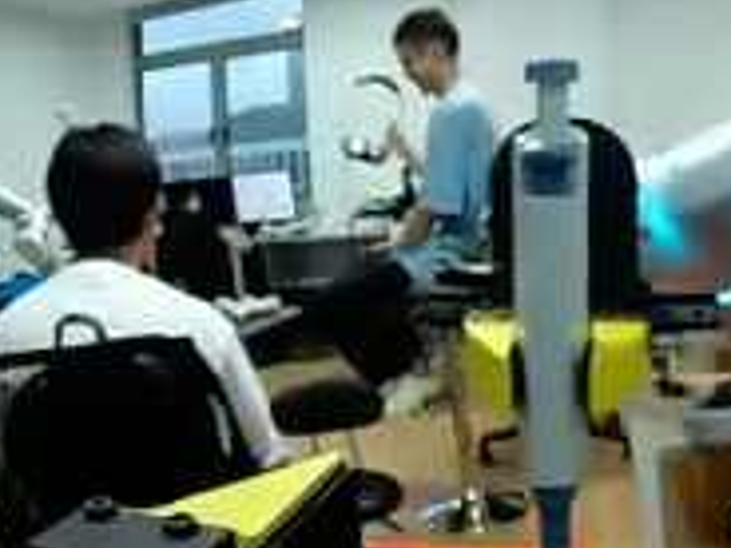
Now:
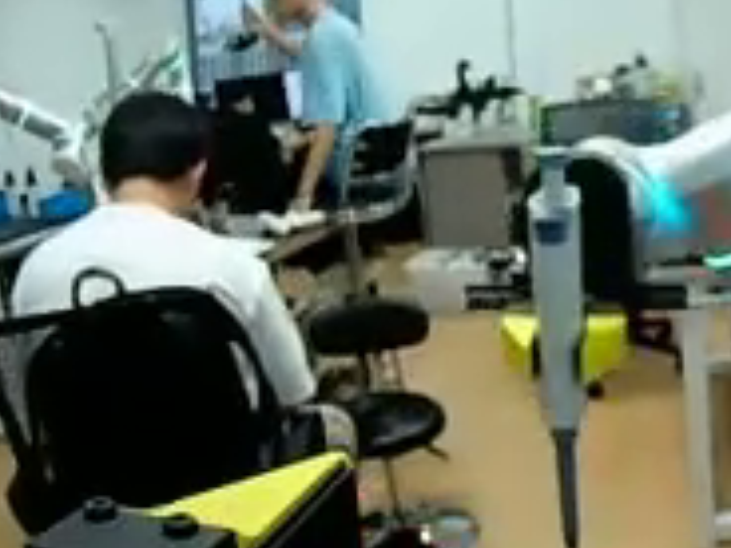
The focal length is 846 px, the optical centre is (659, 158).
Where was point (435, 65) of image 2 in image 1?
[379, 170]
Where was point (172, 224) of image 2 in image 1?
[144, 281]
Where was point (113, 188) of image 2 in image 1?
[79, 259]
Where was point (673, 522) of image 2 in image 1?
out of view
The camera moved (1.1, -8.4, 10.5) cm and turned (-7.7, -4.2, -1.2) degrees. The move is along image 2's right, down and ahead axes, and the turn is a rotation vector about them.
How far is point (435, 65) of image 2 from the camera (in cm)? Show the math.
In image 1: (379, 170)
Lens distortion: too large to triangulate
Depth ≈ 531.5 cm
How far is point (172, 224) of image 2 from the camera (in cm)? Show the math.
In image 1: (144, 281)
Lens distortion: too large to triangulate
Depth ≈ 114.0 cm
